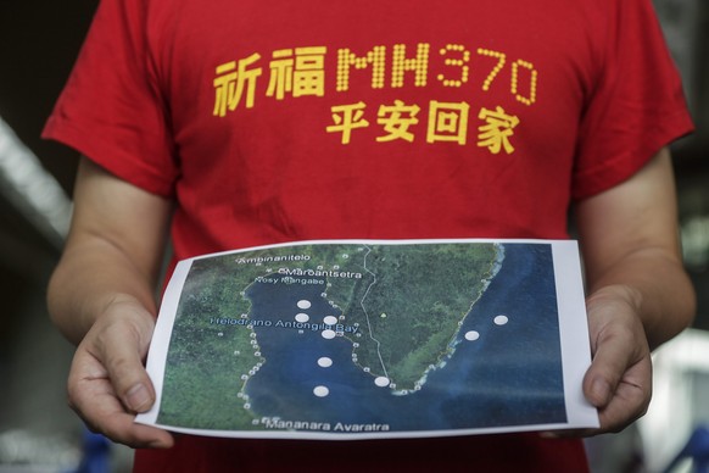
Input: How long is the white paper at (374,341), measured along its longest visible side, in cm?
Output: 29.0
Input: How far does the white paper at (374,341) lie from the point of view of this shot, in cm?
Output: 93.2
